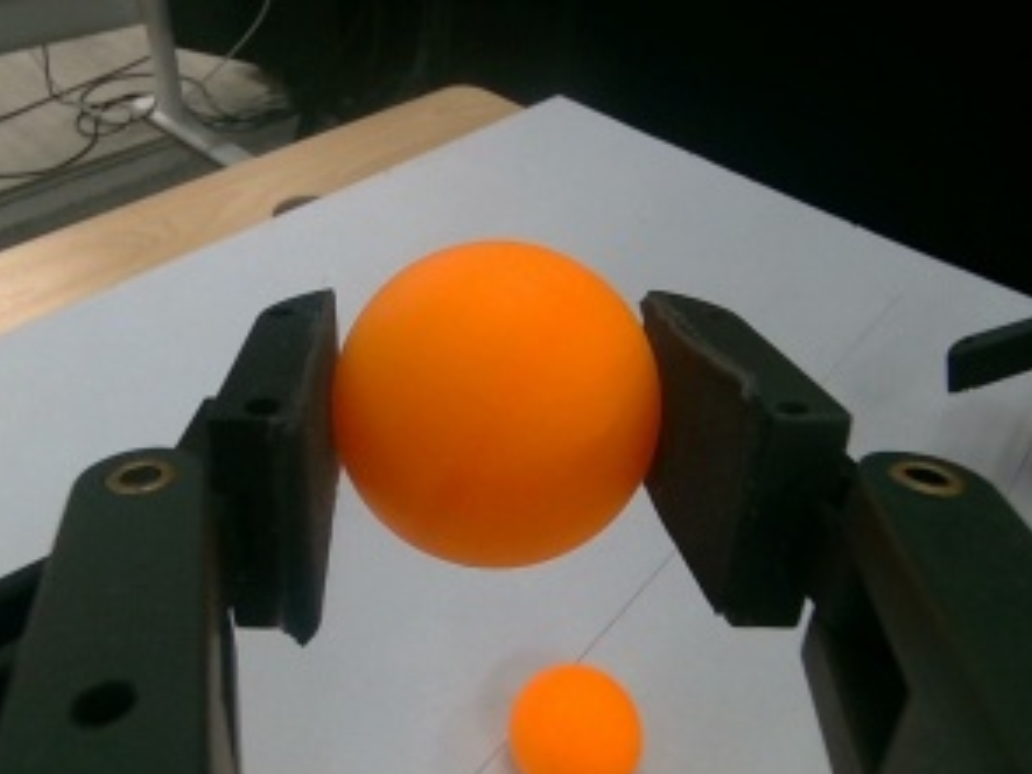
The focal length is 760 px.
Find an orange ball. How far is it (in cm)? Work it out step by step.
Position in the image: (578, 726)
Edge pixels: (512, 735), (641, 735)
Span in the image = 641 - 512 = 129 px
True span: about 3.8 cm
Distance = focal length * true span / span in the image = 760 * 3.8 / 129 = 22.4 cm
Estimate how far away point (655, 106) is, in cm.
133.8
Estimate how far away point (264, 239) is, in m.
0.448
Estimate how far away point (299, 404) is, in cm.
8.3
